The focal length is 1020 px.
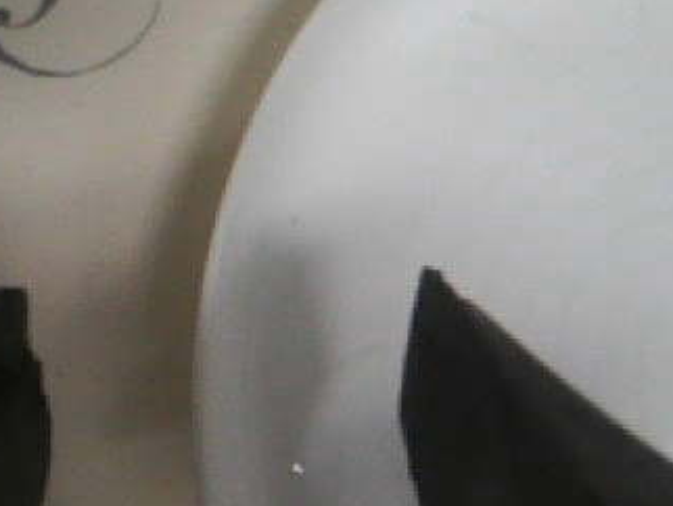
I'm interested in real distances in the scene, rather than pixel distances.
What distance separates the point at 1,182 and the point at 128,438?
0.134ft

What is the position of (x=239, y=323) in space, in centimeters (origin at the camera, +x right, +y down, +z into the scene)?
(-1.3, 0.9, 14.0)

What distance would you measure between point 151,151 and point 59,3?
1.04 inches

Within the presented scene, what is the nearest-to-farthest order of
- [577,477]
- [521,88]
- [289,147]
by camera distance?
[577,477]
[289,147]
[521,88]

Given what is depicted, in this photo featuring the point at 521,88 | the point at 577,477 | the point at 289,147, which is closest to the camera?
the point at 577,477

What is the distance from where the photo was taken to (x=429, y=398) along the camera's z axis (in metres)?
0.126

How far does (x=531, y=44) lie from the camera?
16.9 centimetres

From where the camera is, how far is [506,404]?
10.0 cm

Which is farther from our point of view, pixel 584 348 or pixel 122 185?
pixel 584 348

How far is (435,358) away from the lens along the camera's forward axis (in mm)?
123

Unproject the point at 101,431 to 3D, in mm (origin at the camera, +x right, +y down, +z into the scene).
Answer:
(-33, 25, 147)

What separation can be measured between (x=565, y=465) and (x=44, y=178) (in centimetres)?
8.8

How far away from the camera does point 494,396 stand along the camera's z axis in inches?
4.09

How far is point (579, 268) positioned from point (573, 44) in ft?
0.121

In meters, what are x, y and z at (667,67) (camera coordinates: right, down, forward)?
(0.056, -0.032, 0.180)

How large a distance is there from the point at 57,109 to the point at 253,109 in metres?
0.030

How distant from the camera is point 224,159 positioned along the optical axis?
155mm

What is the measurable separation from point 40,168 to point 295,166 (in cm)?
3.7

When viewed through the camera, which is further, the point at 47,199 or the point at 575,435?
the point at 47,199

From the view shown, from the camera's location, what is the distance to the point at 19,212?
0.145m

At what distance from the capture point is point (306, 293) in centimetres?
15.3

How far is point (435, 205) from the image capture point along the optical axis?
0.163 metres

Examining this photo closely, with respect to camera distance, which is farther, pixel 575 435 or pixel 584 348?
pixel 584 348
